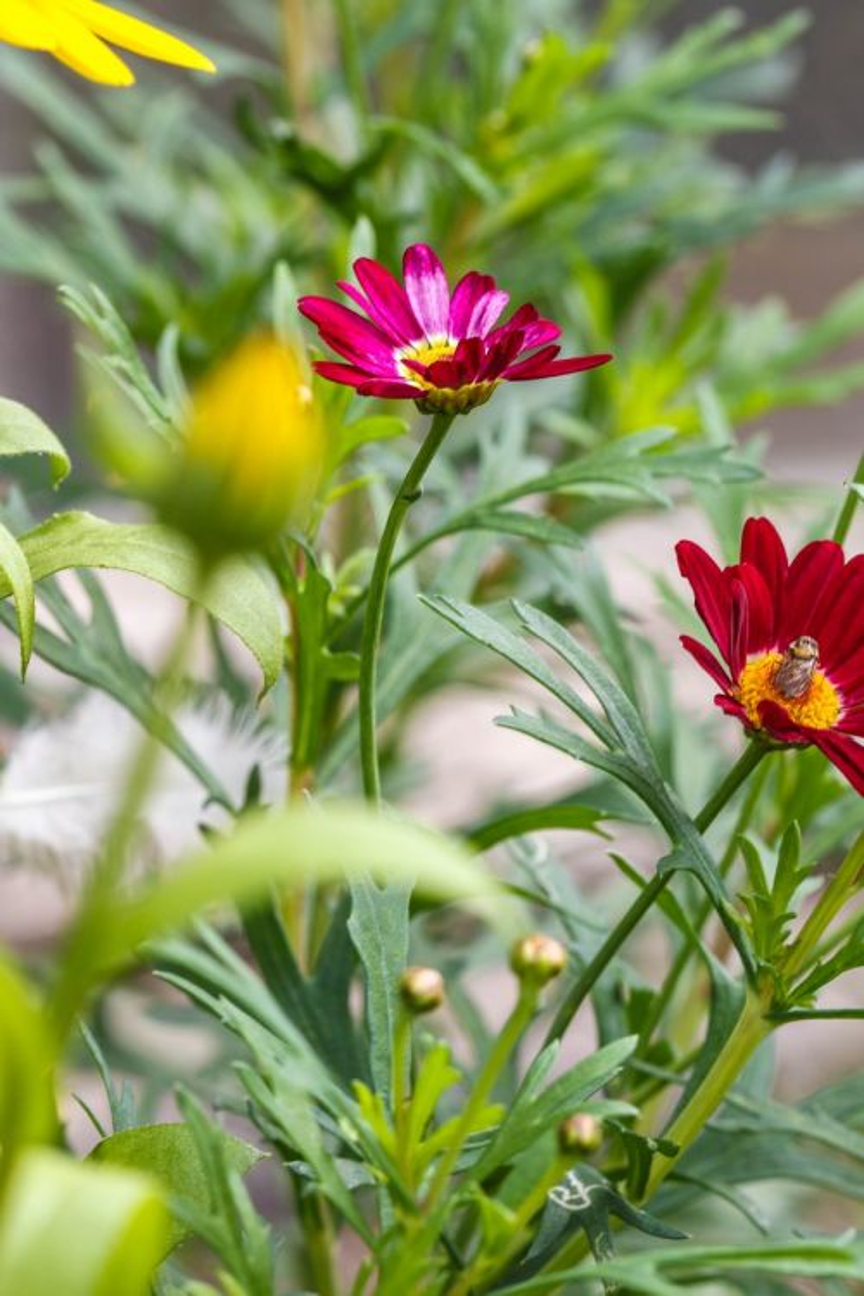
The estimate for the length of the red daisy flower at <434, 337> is 47mm.
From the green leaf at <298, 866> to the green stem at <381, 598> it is 115mm.
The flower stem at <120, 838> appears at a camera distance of 248mm.
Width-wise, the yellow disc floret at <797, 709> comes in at 15mm.
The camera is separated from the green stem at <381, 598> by 357mm.
